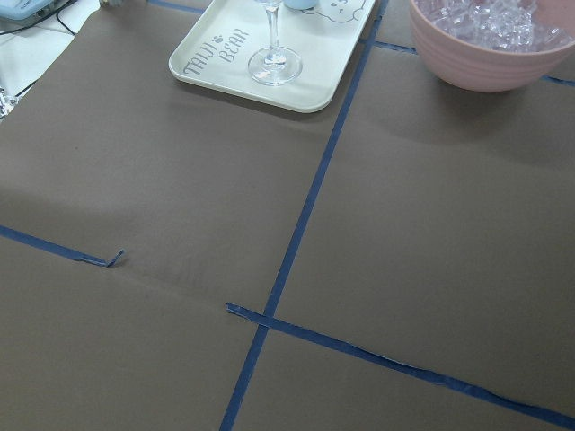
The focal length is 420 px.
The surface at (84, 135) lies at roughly 0.498 meters from the camera.
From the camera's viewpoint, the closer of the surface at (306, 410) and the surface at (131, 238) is the surface at (306, 410).
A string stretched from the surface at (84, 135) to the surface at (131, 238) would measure 0.161 meters.
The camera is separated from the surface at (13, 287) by 0.404 meters.
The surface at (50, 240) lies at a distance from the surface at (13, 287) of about 0.056 meters.
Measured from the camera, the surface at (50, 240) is 0.429 meters away.
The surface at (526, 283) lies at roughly 0.390 meters from the camera.
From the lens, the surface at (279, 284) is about 0.398 meters away.
